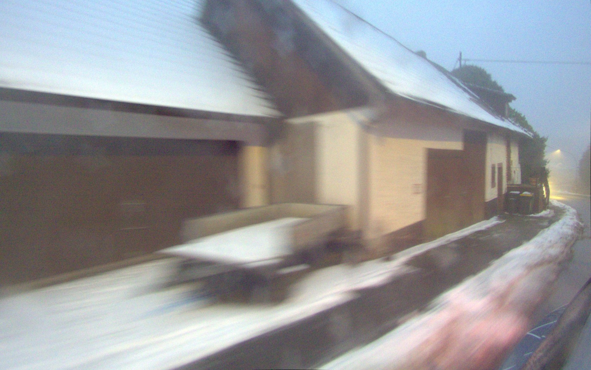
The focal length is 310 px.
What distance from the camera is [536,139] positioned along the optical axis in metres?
18.3

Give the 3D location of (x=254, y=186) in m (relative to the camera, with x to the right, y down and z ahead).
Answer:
(-0.89, 0.11, 7.26)

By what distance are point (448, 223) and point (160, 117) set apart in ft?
25.3

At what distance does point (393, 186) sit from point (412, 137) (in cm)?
128

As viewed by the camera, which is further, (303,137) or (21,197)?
(303,137)

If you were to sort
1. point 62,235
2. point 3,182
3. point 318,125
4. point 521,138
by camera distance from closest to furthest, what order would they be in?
point 3,182
point 62,235
point 318,125
point 521,138

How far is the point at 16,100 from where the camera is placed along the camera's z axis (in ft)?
13.7

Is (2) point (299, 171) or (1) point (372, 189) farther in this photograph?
(2) point (299, 171)

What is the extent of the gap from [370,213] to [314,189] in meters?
1.36

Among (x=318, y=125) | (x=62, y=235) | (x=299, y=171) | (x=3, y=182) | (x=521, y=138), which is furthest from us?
(x=521, y=138)

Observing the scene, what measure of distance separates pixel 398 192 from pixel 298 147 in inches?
90.2

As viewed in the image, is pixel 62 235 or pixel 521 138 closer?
pixel 62 235

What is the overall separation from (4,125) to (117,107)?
144 cm

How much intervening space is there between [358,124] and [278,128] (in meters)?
2.18

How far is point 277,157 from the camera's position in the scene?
7.30 meters

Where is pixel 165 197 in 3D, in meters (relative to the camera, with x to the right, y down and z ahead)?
(-2.47, 0.30, 5.96)

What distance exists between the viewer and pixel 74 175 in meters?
4.88

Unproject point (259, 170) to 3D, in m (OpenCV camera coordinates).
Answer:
(-0.78, -0.25, 7.34)

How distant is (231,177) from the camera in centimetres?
705

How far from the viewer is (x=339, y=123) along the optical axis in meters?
6.04

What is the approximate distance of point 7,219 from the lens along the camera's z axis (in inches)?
169

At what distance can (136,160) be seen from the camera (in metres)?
5.55

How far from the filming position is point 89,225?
5040 mm
